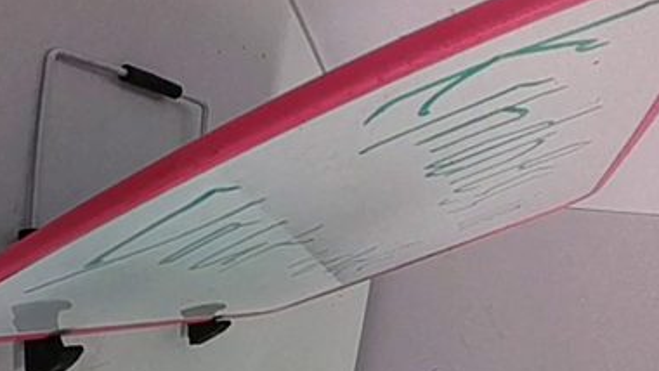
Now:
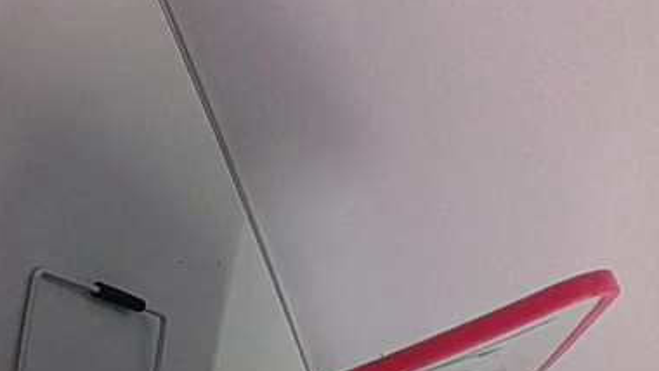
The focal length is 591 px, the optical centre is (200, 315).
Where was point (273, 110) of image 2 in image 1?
out of view
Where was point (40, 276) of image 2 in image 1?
[56, 57]
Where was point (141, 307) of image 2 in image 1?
[177, 93]
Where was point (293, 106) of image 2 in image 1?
out of view
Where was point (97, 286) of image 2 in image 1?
[125, 69]
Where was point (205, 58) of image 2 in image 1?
out of view
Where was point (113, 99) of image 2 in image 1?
out of view
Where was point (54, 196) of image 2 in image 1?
out of view
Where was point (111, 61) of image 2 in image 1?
out of view
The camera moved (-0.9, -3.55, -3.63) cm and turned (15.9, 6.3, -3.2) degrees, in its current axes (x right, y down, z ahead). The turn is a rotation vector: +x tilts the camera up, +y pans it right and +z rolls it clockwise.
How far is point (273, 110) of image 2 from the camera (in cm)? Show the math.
In image 1: out of view, so can't triangulate
Depth: about 59.9 cm
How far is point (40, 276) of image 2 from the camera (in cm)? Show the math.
In image 1: (56, 57)
Lens distortion: too large to triangulate
Depth: about 34.0 cm
